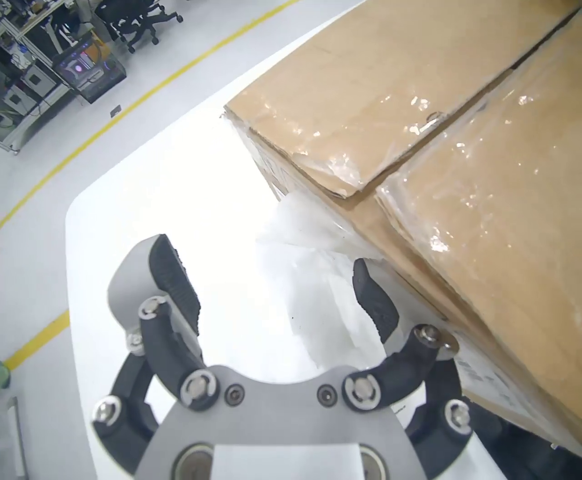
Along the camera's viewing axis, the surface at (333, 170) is 10 cm out.
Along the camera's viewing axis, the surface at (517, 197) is 8 cm out.
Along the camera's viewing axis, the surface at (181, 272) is 11 cm out.
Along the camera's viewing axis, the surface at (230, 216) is 32 cm out.
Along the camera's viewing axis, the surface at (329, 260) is 26 cm out.
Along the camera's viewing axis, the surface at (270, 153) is 13 cm out.
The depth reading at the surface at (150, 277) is 8 cm.
